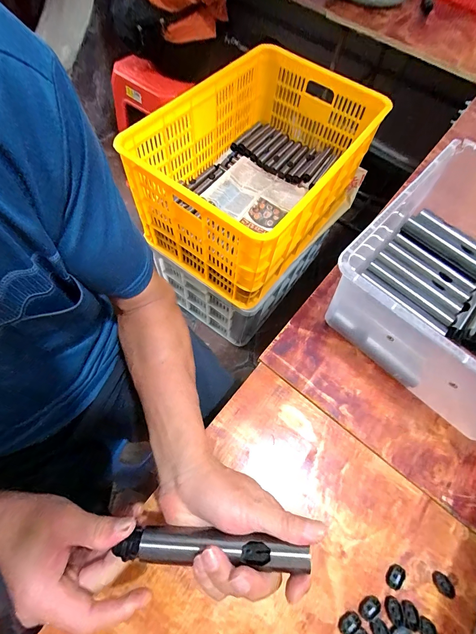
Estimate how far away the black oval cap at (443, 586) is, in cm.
31.6
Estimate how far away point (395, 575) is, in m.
0.311
